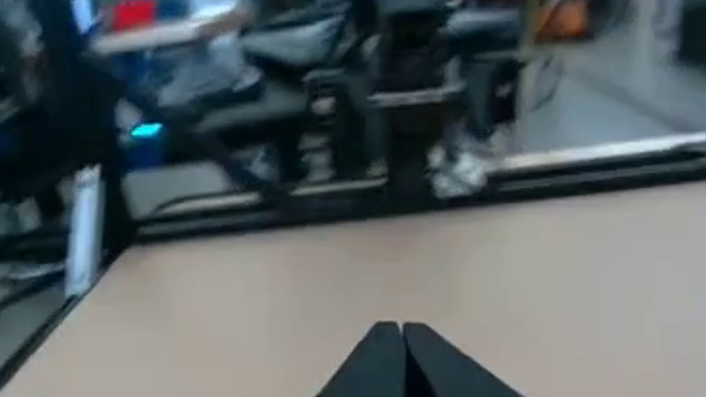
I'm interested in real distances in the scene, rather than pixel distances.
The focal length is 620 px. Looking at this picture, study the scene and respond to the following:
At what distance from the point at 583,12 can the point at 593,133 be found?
2.072m

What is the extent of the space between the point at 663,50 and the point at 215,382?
193.18 inches

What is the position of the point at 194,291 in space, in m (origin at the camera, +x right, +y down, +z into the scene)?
(-0.164, 0.097, 0.628)

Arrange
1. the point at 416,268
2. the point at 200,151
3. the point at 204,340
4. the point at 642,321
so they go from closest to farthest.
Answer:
the point at 642,321, the point at 204,340, the point at 416,268, the point at 200,151

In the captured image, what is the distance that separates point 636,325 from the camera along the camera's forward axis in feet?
1.520

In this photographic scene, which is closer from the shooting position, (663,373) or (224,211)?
(663,373)

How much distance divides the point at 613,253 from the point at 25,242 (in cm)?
70.7

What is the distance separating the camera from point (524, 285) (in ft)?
1.780

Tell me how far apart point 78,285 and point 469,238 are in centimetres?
43.1

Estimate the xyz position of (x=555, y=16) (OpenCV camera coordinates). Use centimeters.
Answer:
(155.7, -139.4, 485.0)

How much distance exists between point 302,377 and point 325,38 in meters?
0.857

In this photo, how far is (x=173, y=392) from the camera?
1.528ft

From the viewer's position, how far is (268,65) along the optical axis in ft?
4.206

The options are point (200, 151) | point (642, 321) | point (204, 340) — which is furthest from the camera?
point (200, 151)

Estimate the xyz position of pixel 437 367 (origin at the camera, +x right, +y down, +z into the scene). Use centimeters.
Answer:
(1.2, 2.3, 8.4)

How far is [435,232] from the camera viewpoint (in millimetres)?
682

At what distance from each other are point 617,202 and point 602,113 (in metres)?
3.052

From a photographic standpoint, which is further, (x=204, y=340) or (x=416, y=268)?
(x=416, y=268)

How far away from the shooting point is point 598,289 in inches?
20.52

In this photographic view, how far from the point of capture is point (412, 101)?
55.2 cm

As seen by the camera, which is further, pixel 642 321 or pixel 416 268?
pixel 416 268

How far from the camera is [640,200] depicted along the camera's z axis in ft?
2.232

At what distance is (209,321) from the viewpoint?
563 millimetres
